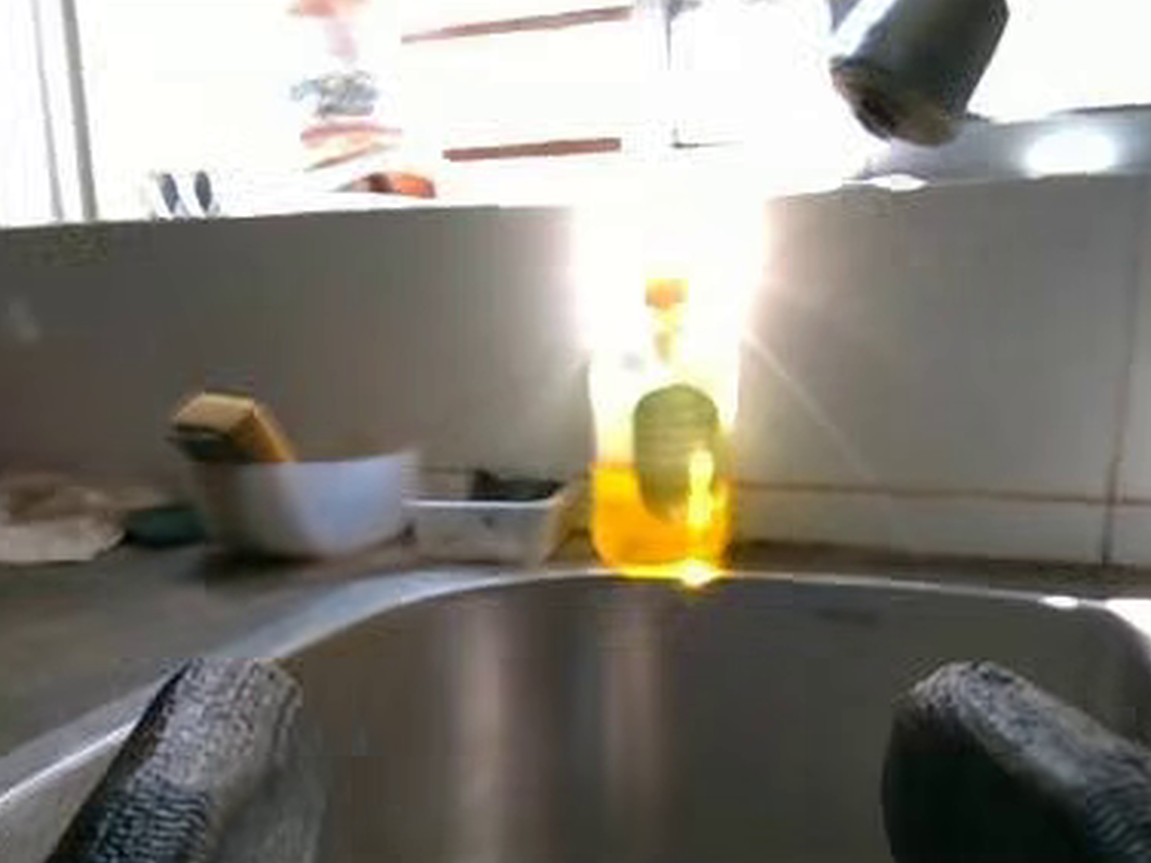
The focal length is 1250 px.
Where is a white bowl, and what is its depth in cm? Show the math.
Pixel: (292, 509)
Opposite edges: (199, 513), (404, 501)
Size in pixels = sqrt((404 - 199)^2 + (513 - 501)^2) = 205 px
Real size: about 11.4 cm
Depth = focal length * real size / size in pixels = 1250 * 11.4 / 205 = 69.5 cm
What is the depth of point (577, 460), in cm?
71.3
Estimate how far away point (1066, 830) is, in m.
0.076
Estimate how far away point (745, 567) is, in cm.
64.3
